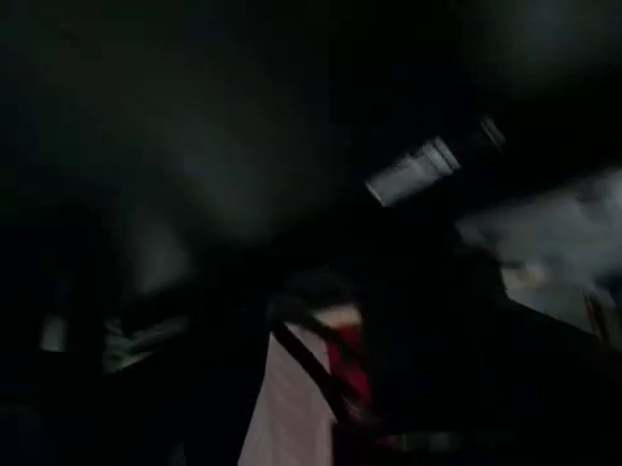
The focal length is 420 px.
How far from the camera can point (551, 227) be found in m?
0.14

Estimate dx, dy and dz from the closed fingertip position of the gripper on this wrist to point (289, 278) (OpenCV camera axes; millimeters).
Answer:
(-26, 2, 82)

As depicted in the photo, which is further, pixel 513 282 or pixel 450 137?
pixel 513 282

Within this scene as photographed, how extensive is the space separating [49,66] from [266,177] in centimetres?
5.9

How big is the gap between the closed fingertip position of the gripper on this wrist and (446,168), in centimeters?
4.8

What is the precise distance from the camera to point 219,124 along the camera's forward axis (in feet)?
0.36

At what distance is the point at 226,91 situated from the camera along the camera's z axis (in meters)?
0.10

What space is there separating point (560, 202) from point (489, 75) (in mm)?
54

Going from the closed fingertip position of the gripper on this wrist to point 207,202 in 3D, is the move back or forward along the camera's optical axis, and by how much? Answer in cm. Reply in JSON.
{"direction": "forward", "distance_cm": 3.3}

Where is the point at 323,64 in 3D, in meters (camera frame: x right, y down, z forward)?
(0.003, -0.037, 0.092)

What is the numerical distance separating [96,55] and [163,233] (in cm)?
8.1

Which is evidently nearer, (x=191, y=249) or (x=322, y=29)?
(x=322, y=29)

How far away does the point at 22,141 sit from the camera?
0.11m

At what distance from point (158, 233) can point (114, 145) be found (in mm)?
50

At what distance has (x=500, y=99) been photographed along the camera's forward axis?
0.10m

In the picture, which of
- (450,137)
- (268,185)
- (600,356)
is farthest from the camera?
(268,185)

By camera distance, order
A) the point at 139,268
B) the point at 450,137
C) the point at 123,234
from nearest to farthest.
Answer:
the point at 450,137, the point at 123,234, the point at 139,268

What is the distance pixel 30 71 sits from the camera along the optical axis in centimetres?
9.2

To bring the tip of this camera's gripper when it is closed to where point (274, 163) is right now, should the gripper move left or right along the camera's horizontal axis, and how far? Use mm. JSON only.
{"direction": "left", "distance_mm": 27}

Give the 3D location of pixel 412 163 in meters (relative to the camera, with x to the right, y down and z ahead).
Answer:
(0.030, -0.020, 0.122)

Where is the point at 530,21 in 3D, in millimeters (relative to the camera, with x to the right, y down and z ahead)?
(44, -42, 81)

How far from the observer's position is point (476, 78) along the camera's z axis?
9.4 cm

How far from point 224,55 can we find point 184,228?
0.08m

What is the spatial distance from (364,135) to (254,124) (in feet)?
0.10

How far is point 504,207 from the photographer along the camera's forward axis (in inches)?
5.27

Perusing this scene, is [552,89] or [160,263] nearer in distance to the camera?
[552,89]

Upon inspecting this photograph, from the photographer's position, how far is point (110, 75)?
0.306 feet
